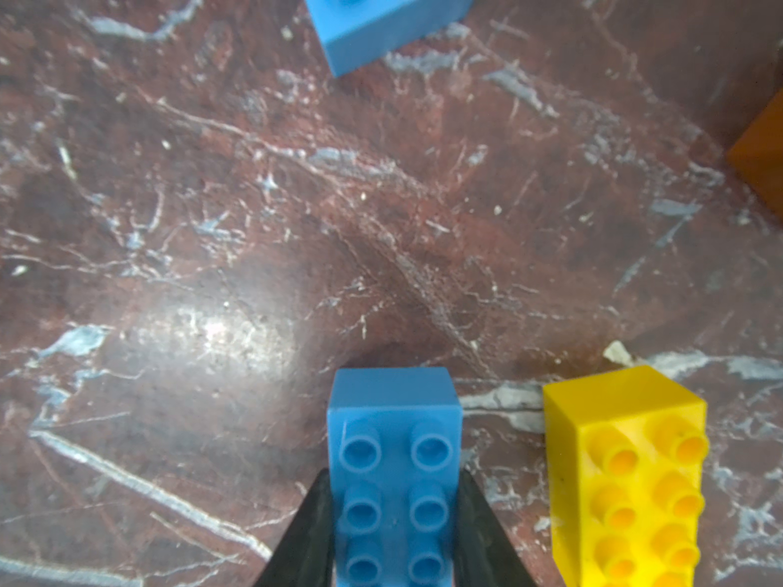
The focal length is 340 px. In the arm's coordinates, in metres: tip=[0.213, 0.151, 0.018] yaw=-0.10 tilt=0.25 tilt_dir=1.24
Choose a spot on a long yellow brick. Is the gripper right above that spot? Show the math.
Long yellow brick: pixel (632, 482)
Going straight down, the gripper lands at: (394, 485)
Offset right in the image ≈ 0.059 m
Offset up in the image ≈ 0.009 m
Image right, in the arm's axes = (cos(yaw), sin(yaw)) = (cos(-0.10), sin(-0.10)) = (0.995, -0.100)
Image up, in the arm's axes = (-sin(yaw), cos(yaw)) = (0.100, 0.995)
Move = offset right × image right + offset up × image up = 0.059 × (0.995, -0.100) + 0.009 × (0.100, 0.995) = (0.060, 0.003) m
New position = tip + move = (0.213, 0.151) + (0.060, 0.003) = (0.273, 0.154) m
Distance to move = √(0.060² + 0.003²) = 0.060 m
Lined up (within 0.02 m)? 0.060 ≥ 0.02, so no
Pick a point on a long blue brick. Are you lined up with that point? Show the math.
Long blue brick: pixel (395, 467)
Going straight down, the gripper lands at: (394, 485)
Offset right in the image ≈ -0.001 m
Offset up in the image ≈ 0.015 m
Image right, in the arm's axes = (cos(yaw), sin(yaw)) = (cos(-0.10), sin(-0.10)) = (0.995, -0.100)
Image up, in the arm's axes = (-sin(yaw), cos(yaw)) = (0.100, 0.995)
Move = offset right × image right + offset up × image up = -0.001 × (0.995, -0.100) + 0.015 × (0.100, 0.995) = (0.001, 0.015) m
New position = tip + move = (0.213, 0.151) + (0.001, 0.015) = (0.214, 0.166) m
Distance to move = √(0.001² + 0.015²) = 0.015 m
Lined up (within 0.02 m)? 0.015 < 0.02, so yes
